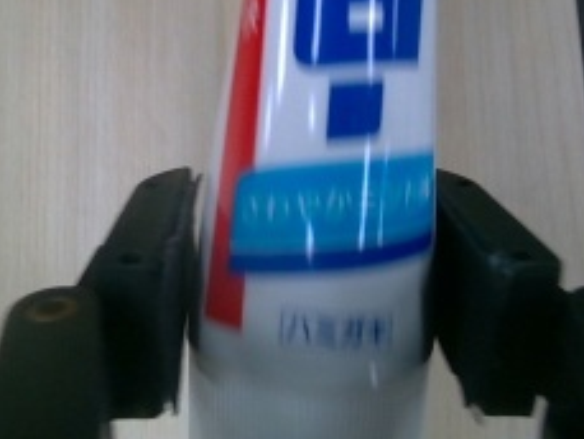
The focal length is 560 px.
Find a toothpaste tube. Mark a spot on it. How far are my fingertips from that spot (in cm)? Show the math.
Where the fingertips would meet: at (297, 213), depth ≈ 11.4 cm
Toothpaste tube: at (307, 371), depth ≈ 6.6 cm
Forward = object depth - fingertip depth = 6.6 - 11.4 = -4.8 cm
Right of the fingertips ≈ -0.3 cm
Down from the fingertips ≈ 1.6 cm
Straight-line distance = √(forward² + right² + down²) = √((-4.8)² + (-0.3)² + 1.6²) = 5.1 cm
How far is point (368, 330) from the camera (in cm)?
6.6
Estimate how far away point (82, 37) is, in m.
0.17
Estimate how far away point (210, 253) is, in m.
0.07
